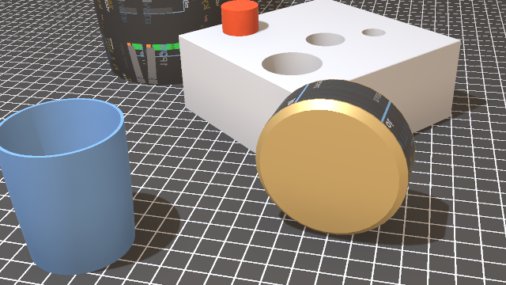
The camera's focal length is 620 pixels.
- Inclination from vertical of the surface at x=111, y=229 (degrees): 3 deg
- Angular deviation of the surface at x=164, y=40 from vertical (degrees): 5 deg
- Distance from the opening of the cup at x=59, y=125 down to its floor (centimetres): 7.3 centimeters
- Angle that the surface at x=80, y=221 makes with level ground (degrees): 87 deg
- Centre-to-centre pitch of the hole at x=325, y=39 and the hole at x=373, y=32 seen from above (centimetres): 4.0 centimeters
